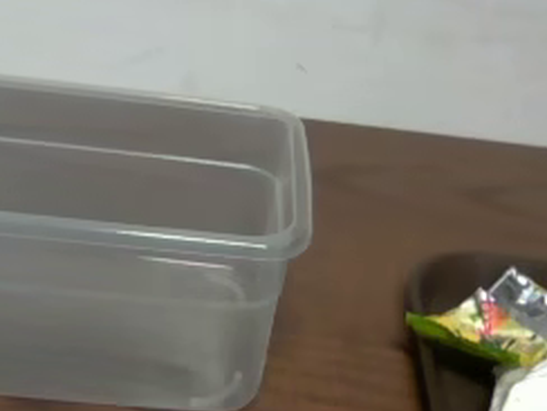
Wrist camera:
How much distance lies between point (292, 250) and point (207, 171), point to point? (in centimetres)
12.9 centimetres

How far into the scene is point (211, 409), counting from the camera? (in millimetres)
313 millimetres

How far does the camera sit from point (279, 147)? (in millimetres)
370 millimetres

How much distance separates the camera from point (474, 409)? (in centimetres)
33.2 centimetres

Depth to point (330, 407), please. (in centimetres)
32.8 centimetres

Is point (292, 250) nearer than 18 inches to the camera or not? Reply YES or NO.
YES

